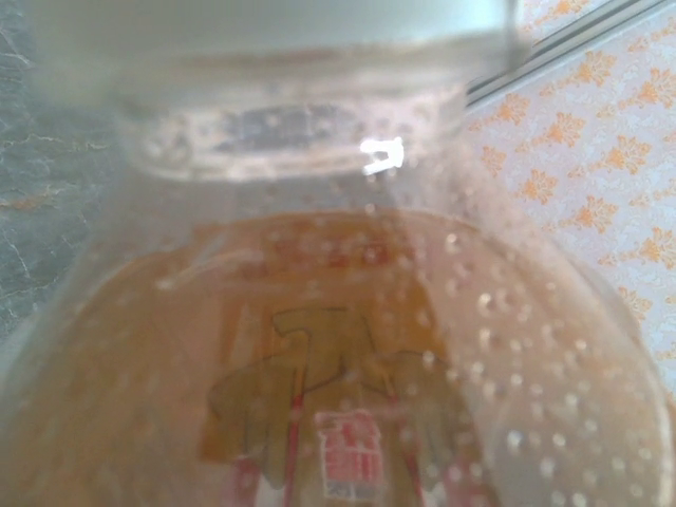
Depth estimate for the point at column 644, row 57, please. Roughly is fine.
579 mm.
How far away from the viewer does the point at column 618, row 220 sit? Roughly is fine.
593 mm.
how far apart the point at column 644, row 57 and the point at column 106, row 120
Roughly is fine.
689 mm.
